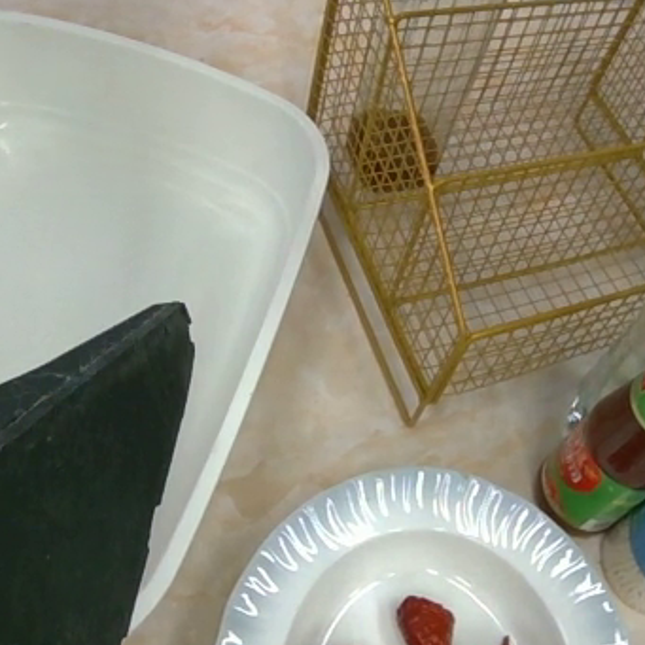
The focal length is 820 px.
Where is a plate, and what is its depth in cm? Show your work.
Pixel: (401, 534)
Endpoints: (244, 572), (596, 572)
Size in the image = 596 - 244 = 352 px
Real size: about 18.3 cm
Distance from the camera = focal length * real size / size in the image = 820 * 18.3 / 352 = 42.6 cm
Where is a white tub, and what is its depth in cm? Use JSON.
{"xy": [46, 180], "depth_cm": 54.4}
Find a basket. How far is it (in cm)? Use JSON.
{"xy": [513, 224], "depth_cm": 62.2}
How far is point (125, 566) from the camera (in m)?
0.118
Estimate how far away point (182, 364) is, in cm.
14.5
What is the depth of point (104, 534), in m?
0.110
